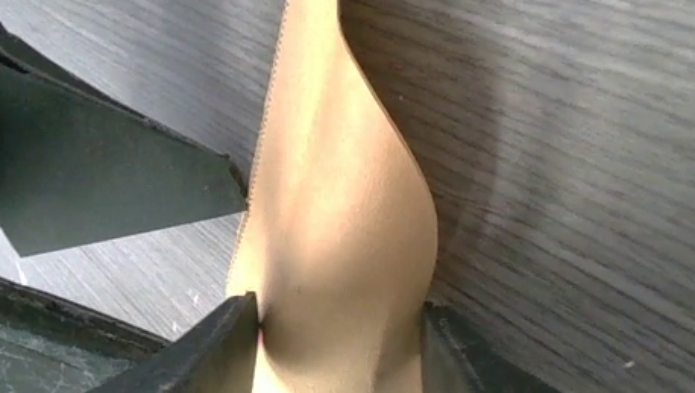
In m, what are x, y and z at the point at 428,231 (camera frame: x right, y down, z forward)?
(0.017, 0.007, 0.137)

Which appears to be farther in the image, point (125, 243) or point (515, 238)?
point (125, 243)

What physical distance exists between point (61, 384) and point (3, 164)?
99 millimetres

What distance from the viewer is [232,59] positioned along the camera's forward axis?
0.625 ft

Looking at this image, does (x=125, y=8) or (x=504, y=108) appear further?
(x=125, y=8)

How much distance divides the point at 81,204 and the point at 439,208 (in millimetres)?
110

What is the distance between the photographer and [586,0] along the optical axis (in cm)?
11.6

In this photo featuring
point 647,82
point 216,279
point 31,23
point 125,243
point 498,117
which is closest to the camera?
point 647,82

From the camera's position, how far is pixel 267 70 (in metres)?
0.180

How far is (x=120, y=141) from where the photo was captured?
185 mm

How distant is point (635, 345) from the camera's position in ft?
0.389

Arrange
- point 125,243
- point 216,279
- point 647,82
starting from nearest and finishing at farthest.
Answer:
point 647,82 < point 216,279 < point 125,243

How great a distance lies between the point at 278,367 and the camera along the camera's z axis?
148mm

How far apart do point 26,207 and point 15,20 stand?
5.69 inches

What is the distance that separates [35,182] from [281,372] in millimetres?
98

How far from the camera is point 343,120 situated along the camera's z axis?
13.4 centimetres

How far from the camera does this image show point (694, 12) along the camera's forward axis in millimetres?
104

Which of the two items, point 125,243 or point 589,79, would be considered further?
point 125,243

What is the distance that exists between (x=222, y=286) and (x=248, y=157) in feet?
0.161

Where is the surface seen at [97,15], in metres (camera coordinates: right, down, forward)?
(-0.092, -0.066, 0.244)

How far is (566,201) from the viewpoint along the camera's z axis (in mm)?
124

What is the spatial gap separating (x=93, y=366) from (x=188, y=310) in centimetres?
12.4

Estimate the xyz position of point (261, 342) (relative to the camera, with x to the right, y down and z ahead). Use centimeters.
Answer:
(-2.0, 3.4, 15.2)
